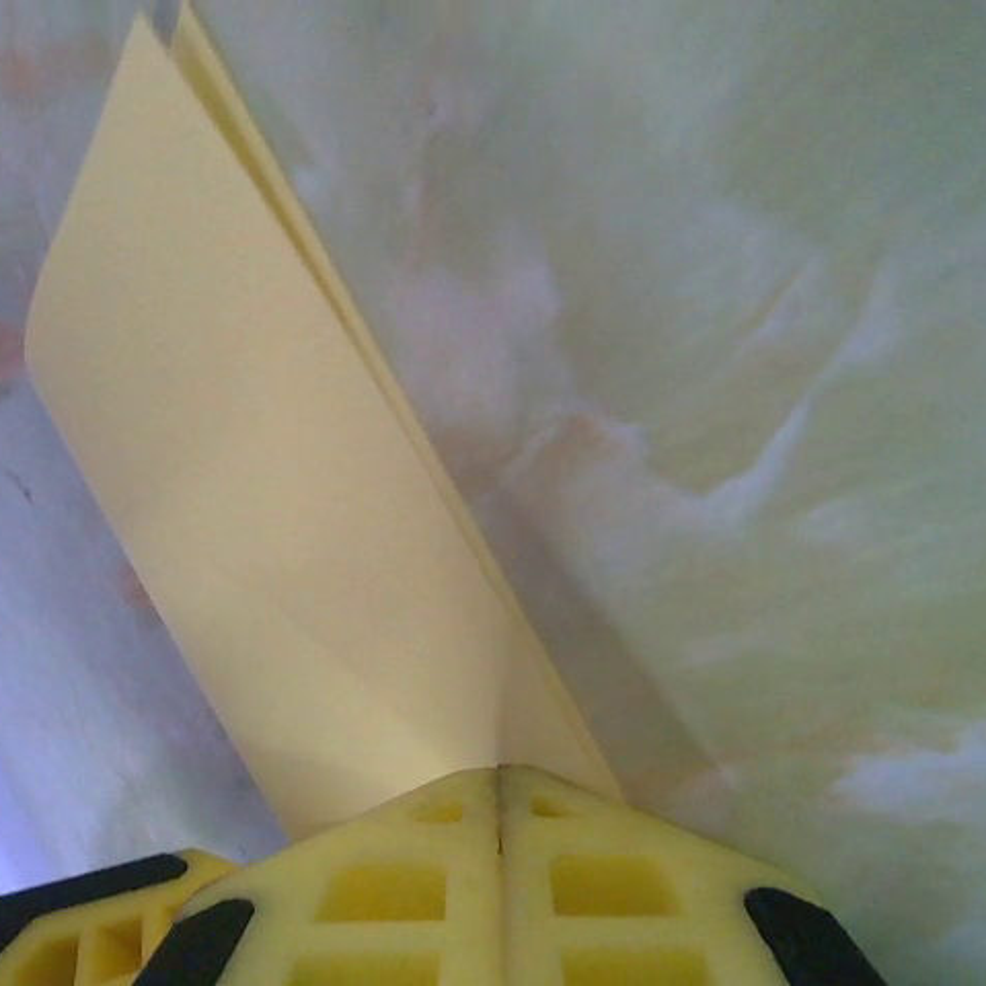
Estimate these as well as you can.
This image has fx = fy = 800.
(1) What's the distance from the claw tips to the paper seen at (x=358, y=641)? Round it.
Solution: The straight-line distance between the gripper tips and the paper seen at (x=358, y=641) is 3 cm.
